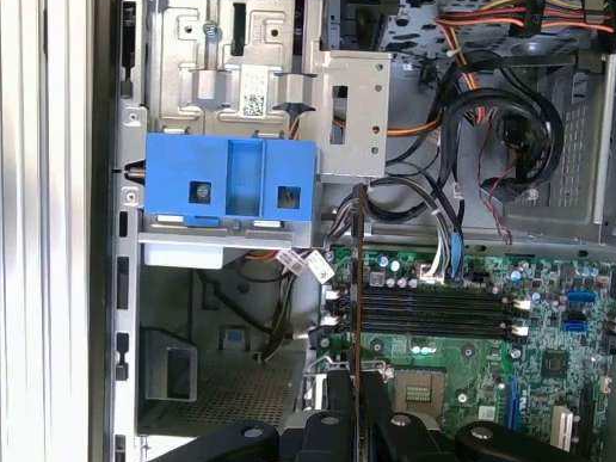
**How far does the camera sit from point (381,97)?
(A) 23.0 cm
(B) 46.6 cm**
(A)

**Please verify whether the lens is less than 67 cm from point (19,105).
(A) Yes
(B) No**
(A)

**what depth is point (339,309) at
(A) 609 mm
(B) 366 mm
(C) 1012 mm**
(B)

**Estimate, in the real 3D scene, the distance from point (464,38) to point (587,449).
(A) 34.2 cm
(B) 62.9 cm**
(A)

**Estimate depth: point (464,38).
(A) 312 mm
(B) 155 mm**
(A)

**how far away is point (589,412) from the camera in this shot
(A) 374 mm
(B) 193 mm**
(A)

